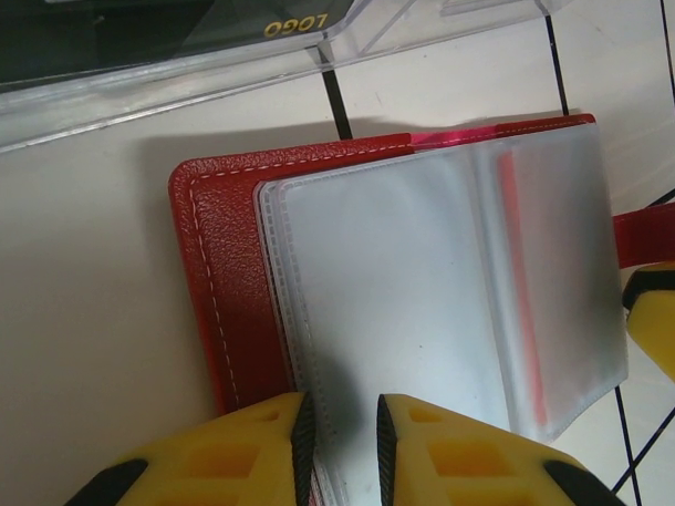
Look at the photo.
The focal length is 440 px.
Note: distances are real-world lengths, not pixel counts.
The direct distance between the spot at pixel 370,470 and the spot at pixel 393,289 works out to 4.2 centimeters.
The spot at pixel 10,322 is at a depth of 7.1 centimeters.
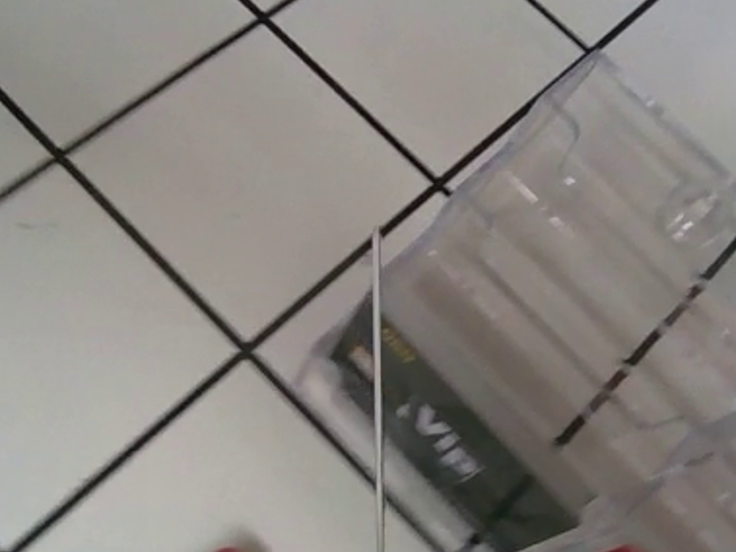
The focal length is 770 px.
The direct distance between the spot at pixel 270,448 and the spot at pixel 138,376 works out to 5.0 centimeters.
The spot at pixel 270,448 is at a depth of 25.2 centimeters.
